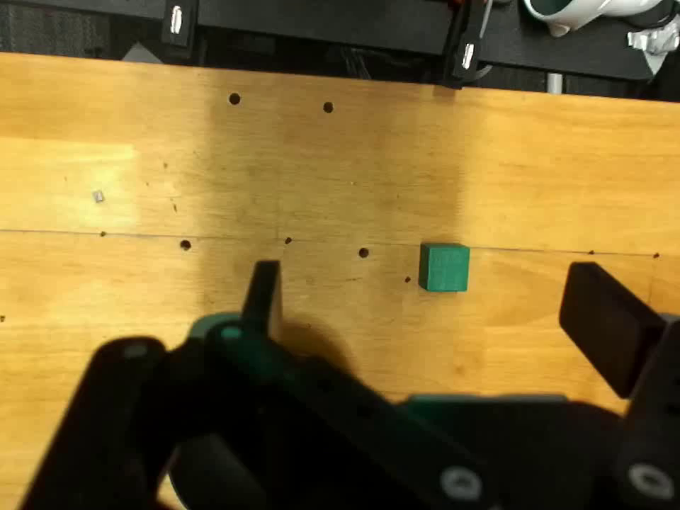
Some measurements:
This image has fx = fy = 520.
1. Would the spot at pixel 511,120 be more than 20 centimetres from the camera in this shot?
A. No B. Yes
B.
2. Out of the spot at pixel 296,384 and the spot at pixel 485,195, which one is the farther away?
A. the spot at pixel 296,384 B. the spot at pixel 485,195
B.
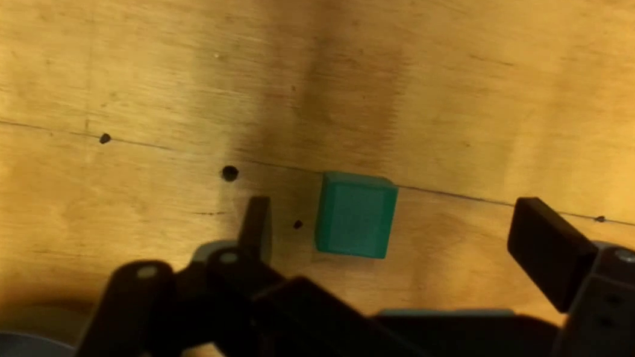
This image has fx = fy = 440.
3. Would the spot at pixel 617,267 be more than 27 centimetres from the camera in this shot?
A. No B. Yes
A.
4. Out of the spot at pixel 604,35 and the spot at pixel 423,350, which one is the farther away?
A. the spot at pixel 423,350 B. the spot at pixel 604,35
B.
